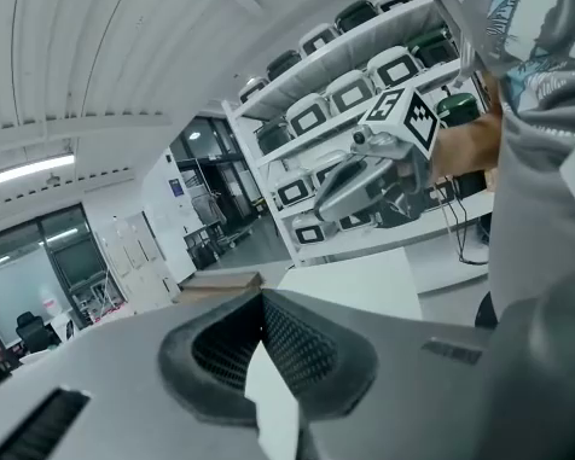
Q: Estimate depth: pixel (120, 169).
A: 2725 millimetres
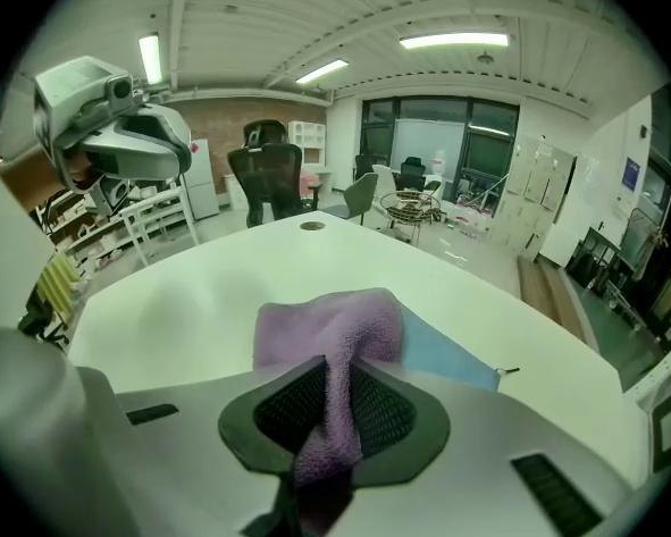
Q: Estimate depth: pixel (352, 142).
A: 3813 millimetres
